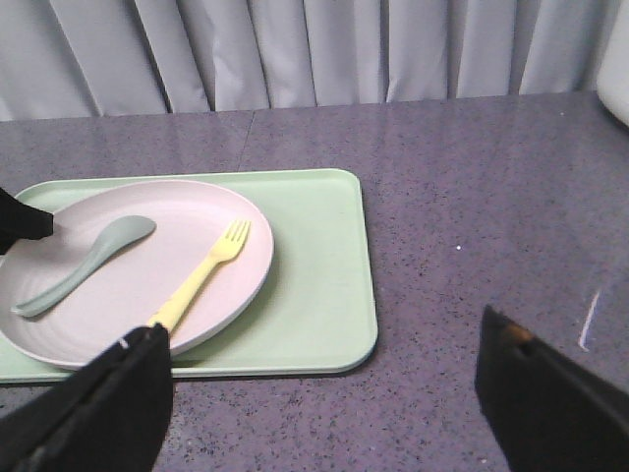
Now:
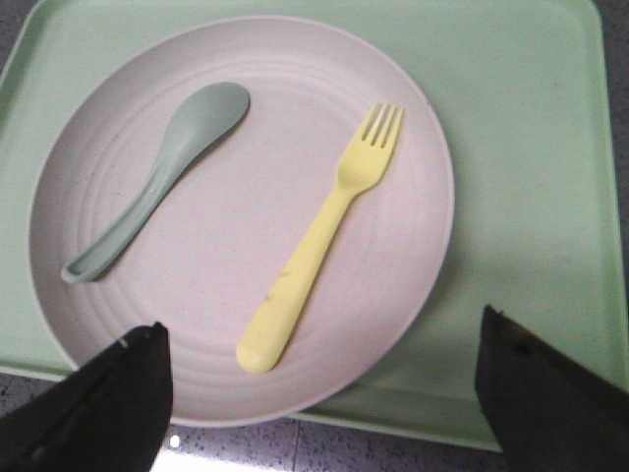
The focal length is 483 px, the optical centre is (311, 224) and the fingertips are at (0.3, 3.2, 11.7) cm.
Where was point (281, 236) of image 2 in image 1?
[169, 286]
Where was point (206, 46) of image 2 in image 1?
[130, 197]
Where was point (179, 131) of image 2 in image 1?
[106, 237]
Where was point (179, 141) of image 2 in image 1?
[105, 242]
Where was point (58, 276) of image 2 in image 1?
[8, 311]
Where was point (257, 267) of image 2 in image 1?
[151, 303]
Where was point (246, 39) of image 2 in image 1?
[155, 193]
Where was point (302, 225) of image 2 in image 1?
[183, 280]
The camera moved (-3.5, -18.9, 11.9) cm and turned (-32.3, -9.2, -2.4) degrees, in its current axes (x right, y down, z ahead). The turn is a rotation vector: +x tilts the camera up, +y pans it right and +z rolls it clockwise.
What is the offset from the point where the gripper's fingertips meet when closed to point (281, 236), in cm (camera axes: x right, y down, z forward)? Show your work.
In image 1: (169, 286)
Lens distortion: small
Corrected for the turn = (169, 286) rotated by (32.3, 9.2, 2.4) degrees = (246, -4)
Shift in y = -4 − 236 = -240 px
Pixels from centre = -4 − 224 = -228 px
Depth = (focal length × move down − pixels from centre × move ahead) / shift = (483 × (-18.9) − (-228) × 11.9) / (-240) = (-9128.7 − (-2713.2)) / (-240) = -6415.5 / (-240) = 26.7 cm
Right of the camera = (x − centre x) × depth / focal length = (281 − 311) × 26.7 / 483 = -1.7 cm
Down from the camera = (y − centre y) × depth / focal length = (236 − 224) × 26.7 / 483 = 0.7 cm
Offset = (right, down, depth) − fingertips = (-1.7, 0.7, 26.7) − (0.3, 3.2, 11.7) = (-2.0, -2.5, 15.0) cm
Between the fingers? no
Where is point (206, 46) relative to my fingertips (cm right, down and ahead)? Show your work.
In image 1: (130, 197)
Lens distortion: small
Corrected for the turn = (130, 197) rotated by (32.3, 9.2, 2.4) degrees = (194, -119)
Shift in y = -119 − 46 = -165 px
Pixels from centre = -119 − 224 = -343 px
Depth = (focal length × move down − pixels from centre × move ahead) / shift = (483 × (-18.9) − (-343) × 11.9) / (-165) = (-9128.7 − (-4081.7)) / (-165) = -5047 / (-165) = 30.6 cm
Right of the camera = (x − centre x) × depth / focal length = (206 − 311) × 30.6 / 483 = -6.7 cm
Down from the camera = (y − centre y) × depth / focal length = (46 − 224) × 30.6 / 483 = -11.3 cm
Offset = (right, down, depth) − fingertips = (-6.7, -11.3, 30.6) − (0.3, 3.2, 11.7) = (-7.0, -14.5, 18.9) cm
Between the fingers? no
